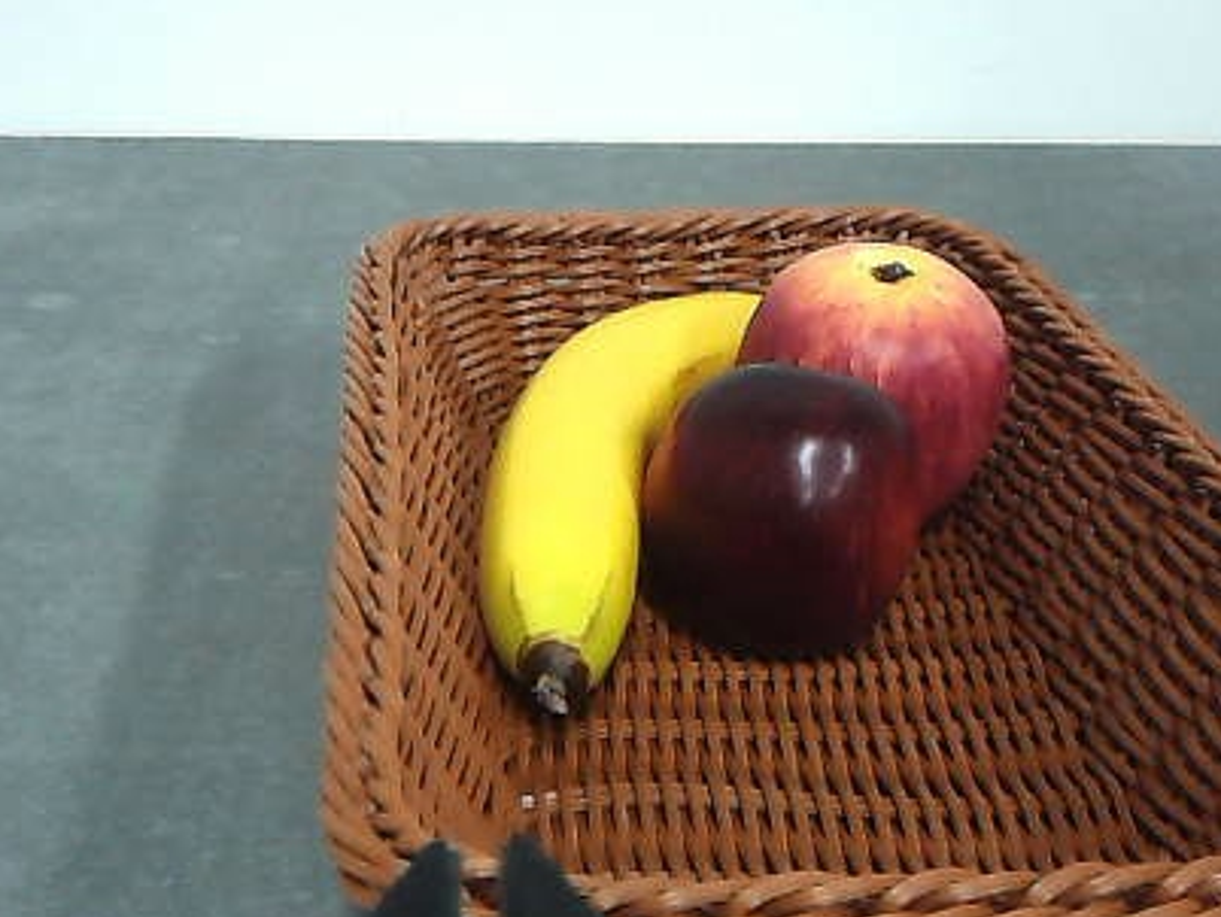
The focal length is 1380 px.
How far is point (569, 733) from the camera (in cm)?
30.4
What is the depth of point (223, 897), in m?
0.275
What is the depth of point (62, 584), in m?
0.367
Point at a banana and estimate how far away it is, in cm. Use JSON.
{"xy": [581, 469], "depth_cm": 32.6}
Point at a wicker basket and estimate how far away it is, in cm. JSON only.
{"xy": [1189, 672], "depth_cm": 28.3}
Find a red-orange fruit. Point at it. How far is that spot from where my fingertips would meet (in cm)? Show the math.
Where the fingertips would meet: pixel (492, 879), depth ≈ 12.3 cm
Red-orange fruit: pixel (888, 335), depth ≈ 33.6 cm
Forward = object depth - fingertip depth = 33.6 - 12.3 = 21.3 cm
Right of the fingertips ≈ 9.8 cm
Down from the fingertips ≈ -8.2 cm
Distance = √(forward² + right² + down²) = √(21.3² + 9.8² + (-8.2)²) = 24.8 cm
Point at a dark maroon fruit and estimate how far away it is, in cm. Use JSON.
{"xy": [779, 499], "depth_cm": 30.2}
